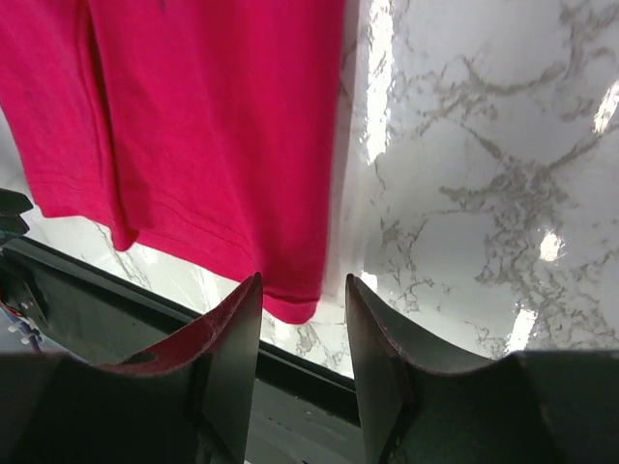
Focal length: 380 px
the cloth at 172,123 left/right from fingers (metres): 0.056 to the left
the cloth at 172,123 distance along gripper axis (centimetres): 6.1
